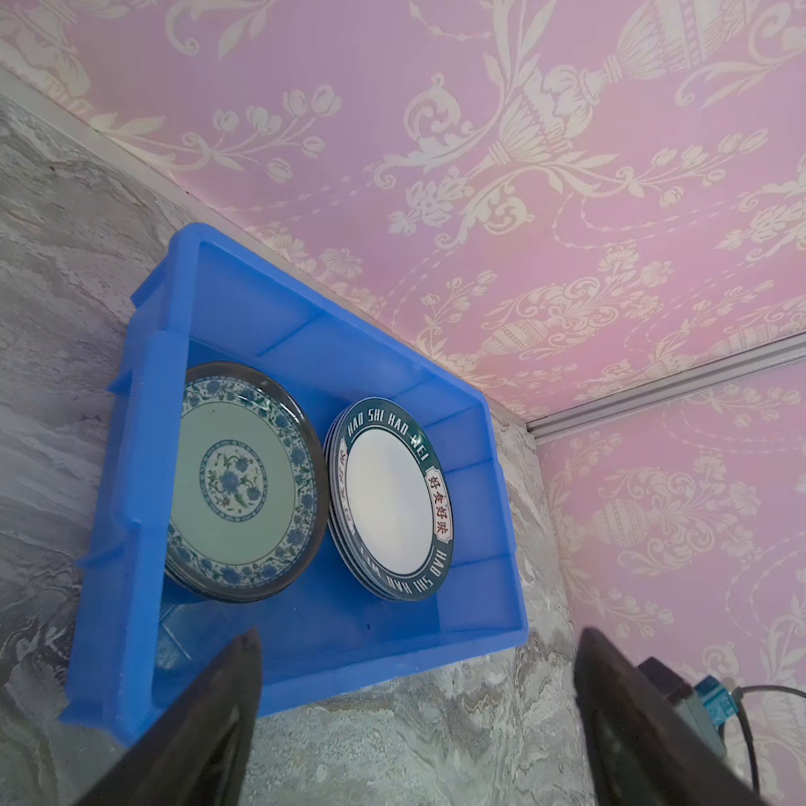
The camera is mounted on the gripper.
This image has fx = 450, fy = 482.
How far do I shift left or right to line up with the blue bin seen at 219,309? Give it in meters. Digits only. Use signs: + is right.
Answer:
-0.136
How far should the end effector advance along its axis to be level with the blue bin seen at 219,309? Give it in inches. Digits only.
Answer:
9.8
